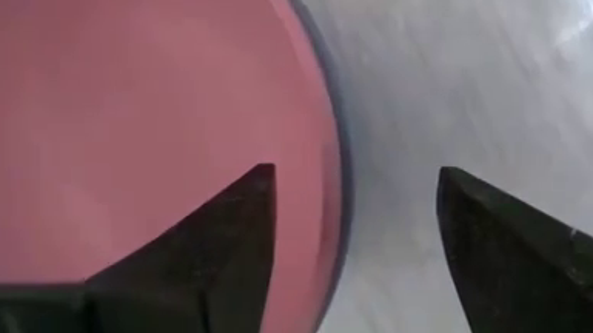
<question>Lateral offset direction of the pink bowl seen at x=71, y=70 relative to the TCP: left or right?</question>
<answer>left</answer>
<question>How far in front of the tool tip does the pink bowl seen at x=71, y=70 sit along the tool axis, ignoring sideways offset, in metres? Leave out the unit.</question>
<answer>0.078</answer>
